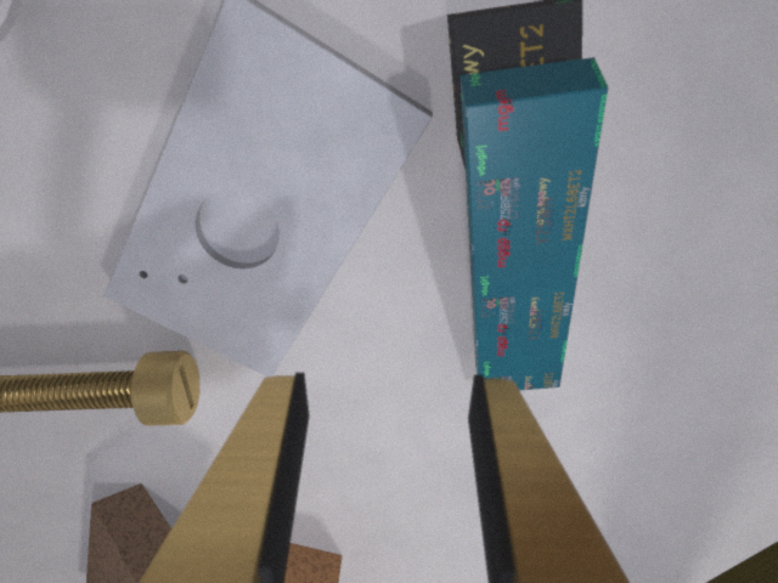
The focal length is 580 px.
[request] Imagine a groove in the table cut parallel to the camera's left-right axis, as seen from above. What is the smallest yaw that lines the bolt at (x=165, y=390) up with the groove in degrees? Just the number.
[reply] 5
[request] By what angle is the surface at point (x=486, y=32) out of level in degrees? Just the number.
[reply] 0
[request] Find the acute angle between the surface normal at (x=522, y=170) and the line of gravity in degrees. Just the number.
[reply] 23
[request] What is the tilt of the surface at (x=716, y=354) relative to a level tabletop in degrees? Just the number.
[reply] 0
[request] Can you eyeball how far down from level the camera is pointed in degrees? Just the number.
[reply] 63
